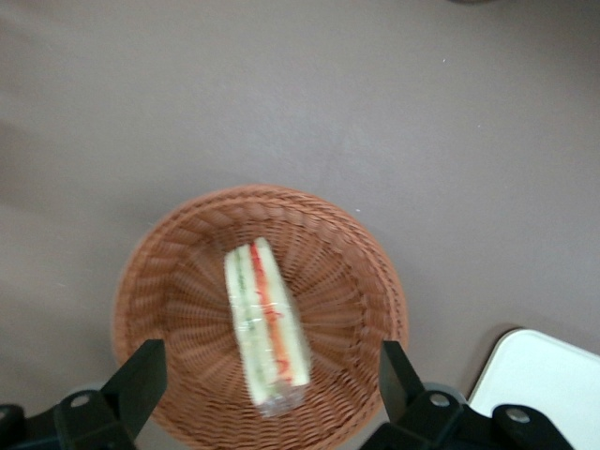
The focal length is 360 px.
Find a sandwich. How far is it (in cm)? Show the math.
Location: (264, 323)
Edges: (247, 244), (288, 409)
Apparent span = sqrt((288 - 247)^2 + (409 - 244)^2) = 170 px
True span: about 15.6 cm
Depth = focal length * true span / apparent span = 360 * 15.6 / 170 = 33.0 cm
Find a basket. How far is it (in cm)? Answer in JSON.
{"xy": [347, 281], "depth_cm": 39.7}
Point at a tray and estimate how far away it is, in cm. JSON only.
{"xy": [544, 376], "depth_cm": 42.5}
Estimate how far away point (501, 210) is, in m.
0.40
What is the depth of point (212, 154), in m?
0.39
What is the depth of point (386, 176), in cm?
39.6
